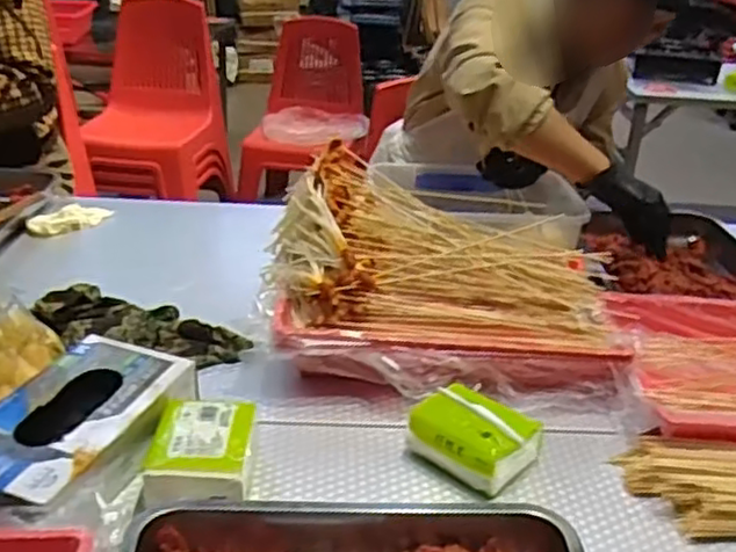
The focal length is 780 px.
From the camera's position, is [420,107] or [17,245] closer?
[17,245]

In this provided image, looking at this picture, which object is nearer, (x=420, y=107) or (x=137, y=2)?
(x=420, y=107)

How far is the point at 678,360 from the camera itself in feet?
2.940

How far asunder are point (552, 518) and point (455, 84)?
63.1 cm

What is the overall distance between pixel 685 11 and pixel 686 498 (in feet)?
2.384

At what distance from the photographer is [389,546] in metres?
0.639

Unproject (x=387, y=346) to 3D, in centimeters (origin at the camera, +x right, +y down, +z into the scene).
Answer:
(2.0, 7.4, 81.9)

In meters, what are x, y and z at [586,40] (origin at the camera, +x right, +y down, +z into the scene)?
(0.347, -0.375, 1.232)

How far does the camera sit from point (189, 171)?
2.204m

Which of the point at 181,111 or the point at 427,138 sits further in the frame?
the point at 181,111

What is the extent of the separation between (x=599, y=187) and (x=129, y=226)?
72.9cm

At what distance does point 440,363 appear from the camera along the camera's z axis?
82.1 centimetres

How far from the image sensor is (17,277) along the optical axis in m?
1.104

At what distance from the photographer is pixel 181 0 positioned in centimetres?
230.8

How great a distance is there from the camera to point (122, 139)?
6.967 feet

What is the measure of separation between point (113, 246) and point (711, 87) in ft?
6.428

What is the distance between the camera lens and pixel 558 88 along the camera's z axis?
1.287m

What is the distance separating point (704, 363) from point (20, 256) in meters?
0.933

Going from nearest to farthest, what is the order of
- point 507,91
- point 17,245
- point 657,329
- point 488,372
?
point 488,372
point 657,329
point 507,91
point 17,245

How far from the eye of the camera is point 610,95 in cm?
134.6

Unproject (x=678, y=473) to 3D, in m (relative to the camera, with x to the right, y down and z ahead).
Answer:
(0.282, 0.180, 0.705)

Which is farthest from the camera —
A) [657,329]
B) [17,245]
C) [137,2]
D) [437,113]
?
[137,2]

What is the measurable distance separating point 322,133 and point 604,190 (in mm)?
1585
